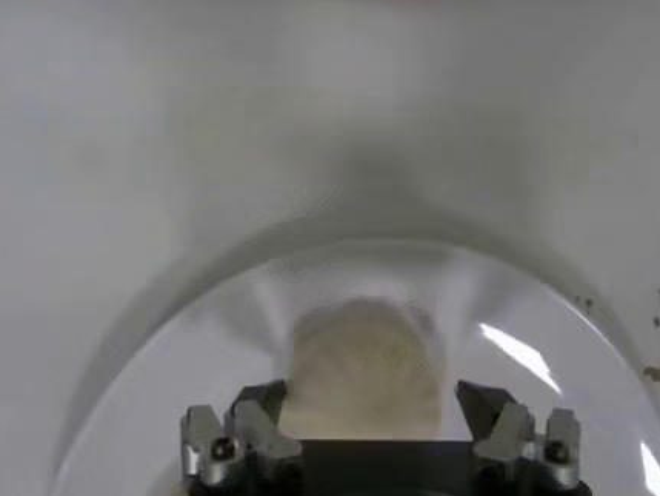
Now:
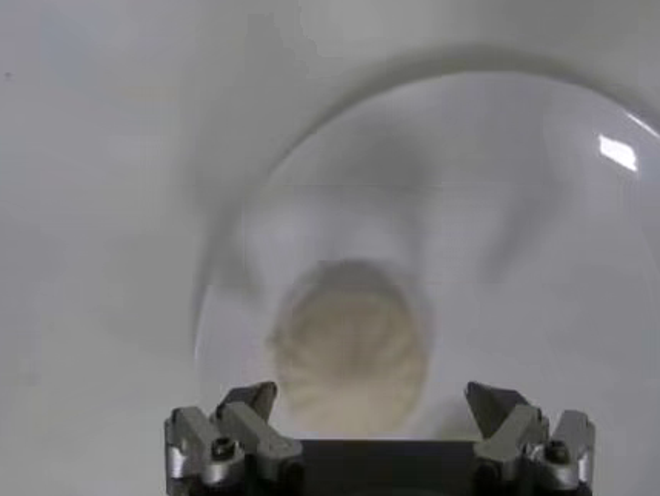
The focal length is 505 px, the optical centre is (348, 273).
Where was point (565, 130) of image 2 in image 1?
[454, 293]
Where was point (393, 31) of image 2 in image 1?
[268, 179]
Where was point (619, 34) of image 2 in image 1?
[515, 177]
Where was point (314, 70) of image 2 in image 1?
[179, 223]
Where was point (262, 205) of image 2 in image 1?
[107, 392]
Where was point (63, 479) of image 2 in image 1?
out of view
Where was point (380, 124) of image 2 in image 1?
[243, 296]
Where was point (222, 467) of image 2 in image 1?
on the gripper
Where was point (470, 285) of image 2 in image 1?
hidden
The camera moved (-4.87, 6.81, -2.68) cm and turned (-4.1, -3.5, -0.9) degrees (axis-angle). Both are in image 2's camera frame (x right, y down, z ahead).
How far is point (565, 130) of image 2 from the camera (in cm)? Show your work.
Same point in image 1: (454, 293)
Lens distortion: small
Without the rotation = (454, 293) rotated by (4.1, 3.5, 0.9) degrees = (487, 259)
Shift in y = 259 - 130 = 129 px
Pixels from centre = 259 - 273 = -14 px
Depth = (focal length * move down - pixels from centre * move ahead) / shift = (505 * 6.81 - (-14) * (-2.68)) / 129 = (3439.05 - 37.52) / 129 = 3401.53 / 129 = 26.4 cm
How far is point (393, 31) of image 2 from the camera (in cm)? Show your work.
Same point in image 1: (268, 179)
Lens distortion: small
Without the rotation = (268, 179) rotated by (4.1, 3.5, 0.9) degrees = (300, 141)
Shift in y = 141 - 31 = 110 px
Pixels from centre = 141 - 273 = -132 px
Depth = (focal length * move down - pixels from centre * move ahead) / shift = (505 * 6.81 - (-132) * (-2.68)) / 110 = (3439.05 - 353.76) / 110 = 3085.29 / 110 = 28.0 cm
